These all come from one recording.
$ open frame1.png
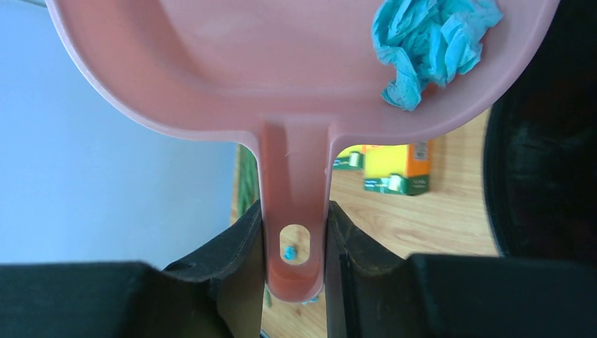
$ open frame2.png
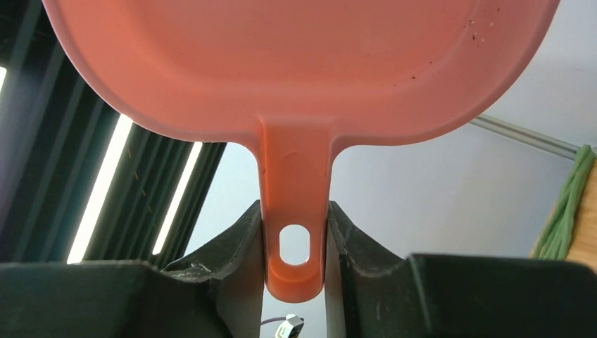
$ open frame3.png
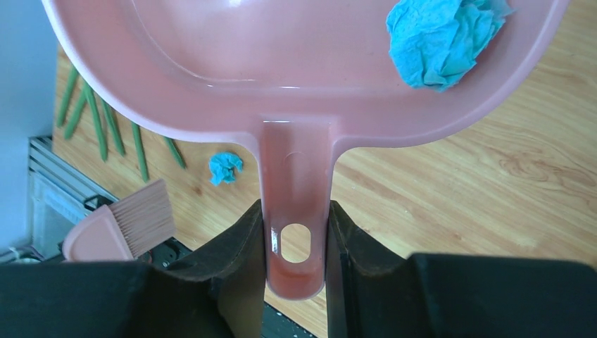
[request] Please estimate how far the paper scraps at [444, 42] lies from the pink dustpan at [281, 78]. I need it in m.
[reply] About 0.056m.
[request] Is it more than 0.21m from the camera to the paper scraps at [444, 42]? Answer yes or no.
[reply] no
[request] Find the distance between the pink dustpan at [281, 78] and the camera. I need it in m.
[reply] 0.115m from the camera.
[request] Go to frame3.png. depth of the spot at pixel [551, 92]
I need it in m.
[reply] That's 0.285m.
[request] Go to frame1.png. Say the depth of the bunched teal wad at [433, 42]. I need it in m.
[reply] Roughly 0.102m from the viewpoint.
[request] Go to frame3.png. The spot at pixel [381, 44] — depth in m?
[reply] That's 0.108m.
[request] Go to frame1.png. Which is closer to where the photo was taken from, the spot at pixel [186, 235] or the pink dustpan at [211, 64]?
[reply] Should be the pink dustpan at [211, 64].
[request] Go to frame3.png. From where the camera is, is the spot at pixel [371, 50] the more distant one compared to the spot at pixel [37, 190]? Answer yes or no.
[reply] no
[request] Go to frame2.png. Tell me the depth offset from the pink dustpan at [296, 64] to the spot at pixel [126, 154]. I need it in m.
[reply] My estimate is 2.364m.
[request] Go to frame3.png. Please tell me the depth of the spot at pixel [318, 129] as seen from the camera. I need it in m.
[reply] About 0.104m from the camera.
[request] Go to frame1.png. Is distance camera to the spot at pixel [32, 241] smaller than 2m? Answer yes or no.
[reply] yes
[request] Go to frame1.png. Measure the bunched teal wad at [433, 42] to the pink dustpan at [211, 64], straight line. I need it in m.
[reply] Somewhere around 0.079m.
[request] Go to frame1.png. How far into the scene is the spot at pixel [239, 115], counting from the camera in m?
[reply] That's 0.106m.
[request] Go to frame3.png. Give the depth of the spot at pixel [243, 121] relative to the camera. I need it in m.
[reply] I'd say 0.103m.
